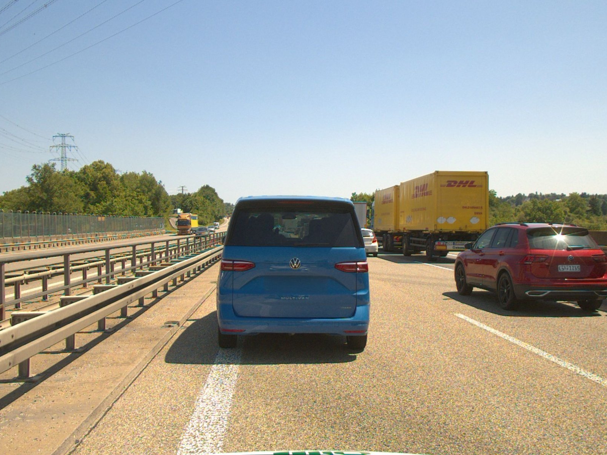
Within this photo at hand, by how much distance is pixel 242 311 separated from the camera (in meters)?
7.07

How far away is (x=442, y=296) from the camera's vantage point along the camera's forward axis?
1399 centimetres

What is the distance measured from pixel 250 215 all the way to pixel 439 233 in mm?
23082

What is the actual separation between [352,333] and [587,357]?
9.53 ft

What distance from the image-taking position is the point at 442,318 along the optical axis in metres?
10.5

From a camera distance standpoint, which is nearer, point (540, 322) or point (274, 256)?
point (274, 256)

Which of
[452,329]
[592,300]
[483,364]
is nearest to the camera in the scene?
[483,364]

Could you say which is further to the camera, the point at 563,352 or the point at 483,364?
the point at 563,352

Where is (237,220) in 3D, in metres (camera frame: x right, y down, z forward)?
(-0.79, -0.08, 7.24)

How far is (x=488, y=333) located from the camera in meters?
9.12

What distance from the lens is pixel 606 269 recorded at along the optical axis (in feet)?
36.9

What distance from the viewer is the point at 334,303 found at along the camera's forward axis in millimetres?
7083

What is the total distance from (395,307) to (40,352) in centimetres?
800

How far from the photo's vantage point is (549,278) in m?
11.1

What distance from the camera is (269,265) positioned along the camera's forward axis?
7.02 meters

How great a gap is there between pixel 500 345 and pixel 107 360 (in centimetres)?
495

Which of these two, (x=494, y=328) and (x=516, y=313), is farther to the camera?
(x=516, y=313)

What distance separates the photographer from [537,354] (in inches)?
301

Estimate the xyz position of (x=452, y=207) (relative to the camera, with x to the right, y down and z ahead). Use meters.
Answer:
(6.93, -0.86, 28.61)

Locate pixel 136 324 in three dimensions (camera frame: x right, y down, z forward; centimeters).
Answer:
(-245, 136, 893)

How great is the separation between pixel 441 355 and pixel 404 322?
8.31ft

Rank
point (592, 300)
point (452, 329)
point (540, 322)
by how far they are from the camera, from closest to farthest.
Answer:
1. point (452, 329)
2. point (540, 322)
3. point (592, 300)

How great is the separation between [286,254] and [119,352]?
2.20 metres
